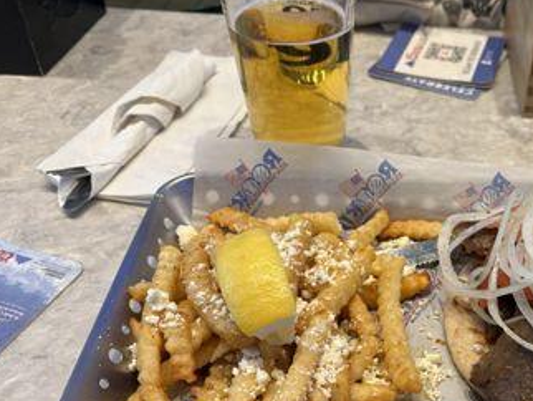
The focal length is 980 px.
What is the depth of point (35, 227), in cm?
56.0
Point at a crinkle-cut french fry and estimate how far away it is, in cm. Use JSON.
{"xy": [290, 398], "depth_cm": 42.3}
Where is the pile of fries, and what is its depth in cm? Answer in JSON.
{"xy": [285, 378], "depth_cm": 43.6}
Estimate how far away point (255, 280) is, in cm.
43.8
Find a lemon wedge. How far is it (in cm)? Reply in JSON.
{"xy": [255, 285], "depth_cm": 43.7}
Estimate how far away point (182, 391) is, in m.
0.47
